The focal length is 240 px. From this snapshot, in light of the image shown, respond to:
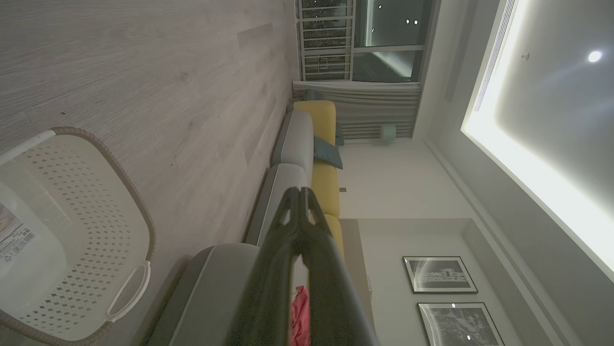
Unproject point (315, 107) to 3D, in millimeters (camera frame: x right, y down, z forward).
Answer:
(163, -822, 3343)

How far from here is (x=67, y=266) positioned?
423 millimetres

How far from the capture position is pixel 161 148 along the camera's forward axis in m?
0.730

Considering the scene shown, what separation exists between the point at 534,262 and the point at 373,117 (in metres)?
3.036

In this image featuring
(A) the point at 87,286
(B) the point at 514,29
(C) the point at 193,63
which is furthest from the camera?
(B) the point at 514,29

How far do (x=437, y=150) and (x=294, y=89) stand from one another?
284.1 cm

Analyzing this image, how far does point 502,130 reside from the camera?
3.172 m

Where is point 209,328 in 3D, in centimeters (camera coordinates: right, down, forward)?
(-24.1, 41.8, 58.5)

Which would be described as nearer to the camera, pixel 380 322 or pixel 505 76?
pixel 380 322

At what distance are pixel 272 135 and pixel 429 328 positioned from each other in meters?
2.434

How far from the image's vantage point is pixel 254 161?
5.693 feet

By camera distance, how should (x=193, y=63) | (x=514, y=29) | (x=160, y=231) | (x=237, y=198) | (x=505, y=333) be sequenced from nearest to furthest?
(x=160, y=231) → (x=193, y=63) → (x=237, y=198) → (x=505, y=333) → (x=514, y=29)

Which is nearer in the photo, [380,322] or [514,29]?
[380,322]

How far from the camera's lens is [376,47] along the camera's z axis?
4.303 m

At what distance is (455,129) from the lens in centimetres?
387.2

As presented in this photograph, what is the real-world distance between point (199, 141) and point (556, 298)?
333.3 cm

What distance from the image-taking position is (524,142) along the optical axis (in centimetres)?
284.6

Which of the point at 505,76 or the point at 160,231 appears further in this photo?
the point at 505,76

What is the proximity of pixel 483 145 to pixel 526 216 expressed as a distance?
3.525ft

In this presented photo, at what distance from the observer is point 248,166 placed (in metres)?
1.615

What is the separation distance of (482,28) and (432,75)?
927 mm

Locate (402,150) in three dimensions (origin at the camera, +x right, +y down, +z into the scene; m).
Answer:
(1.812, -0.274, 4.317)

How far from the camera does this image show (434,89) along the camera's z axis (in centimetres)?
415.0
